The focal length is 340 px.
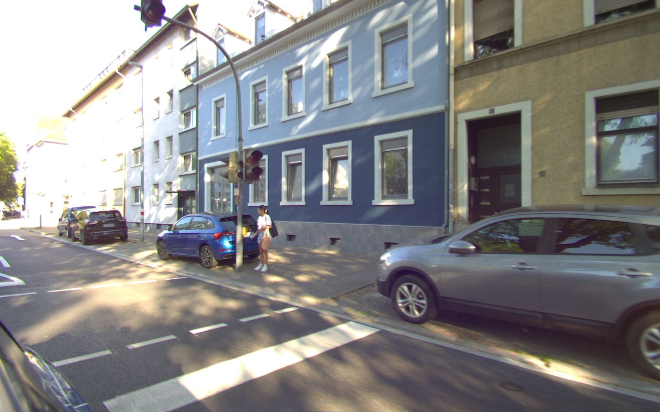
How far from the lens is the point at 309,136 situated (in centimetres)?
1263

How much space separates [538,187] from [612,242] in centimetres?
387

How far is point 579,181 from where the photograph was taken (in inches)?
285

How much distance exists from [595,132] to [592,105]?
561 mm

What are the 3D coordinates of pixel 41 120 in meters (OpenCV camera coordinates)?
(-46.84, -13.59, 56.60)

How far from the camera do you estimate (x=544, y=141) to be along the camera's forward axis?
763 centimetres

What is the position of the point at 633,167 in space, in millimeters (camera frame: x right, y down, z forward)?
(6153, -735, 6853)

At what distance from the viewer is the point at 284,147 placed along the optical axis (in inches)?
540

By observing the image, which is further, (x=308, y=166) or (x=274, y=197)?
(x=274, y=197)

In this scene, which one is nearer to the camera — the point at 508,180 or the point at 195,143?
the point at 508,180

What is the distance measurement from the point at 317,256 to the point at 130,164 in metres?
21.2

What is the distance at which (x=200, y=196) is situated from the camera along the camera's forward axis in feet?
60.2

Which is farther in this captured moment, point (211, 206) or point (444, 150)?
point (211, 206)

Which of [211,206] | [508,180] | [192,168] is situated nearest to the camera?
[508,180]

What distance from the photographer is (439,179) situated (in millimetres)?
9250

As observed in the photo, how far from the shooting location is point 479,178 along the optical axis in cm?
945

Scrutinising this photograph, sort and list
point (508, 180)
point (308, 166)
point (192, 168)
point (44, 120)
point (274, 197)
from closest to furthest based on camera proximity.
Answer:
point (508, 180) → point (308, 166) → point (274, 197) → point (192, 168) → point (44, 120)

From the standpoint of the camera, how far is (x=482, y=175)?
9476 mm

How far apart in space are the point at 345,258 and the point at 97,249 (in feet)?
36.6

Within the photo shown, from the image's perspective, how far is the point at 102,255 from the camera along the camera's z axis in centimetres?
1295

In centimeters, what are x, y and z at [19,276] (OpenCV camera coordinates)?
(-715, 163, 804)

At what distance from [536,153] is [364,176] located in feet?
15.6

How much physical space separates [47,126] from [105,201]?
129 ft
